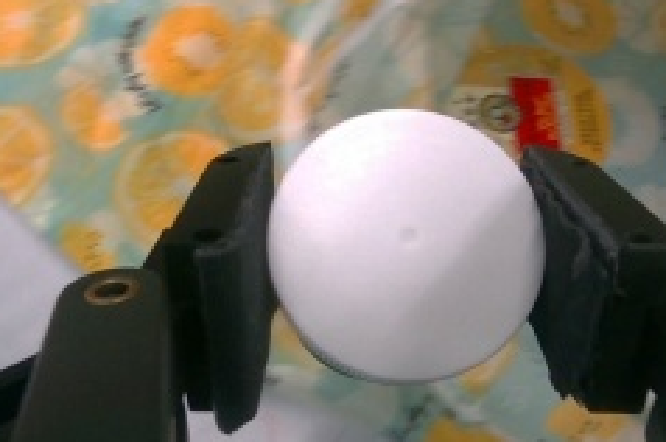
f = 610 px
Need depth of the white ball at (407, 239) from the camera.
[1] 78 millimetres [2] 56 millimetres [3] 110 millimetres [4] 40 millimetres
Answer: [1]
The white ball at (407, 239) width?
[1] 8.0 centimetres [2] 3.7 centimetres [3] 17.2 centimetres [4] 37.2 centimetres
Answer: [2]
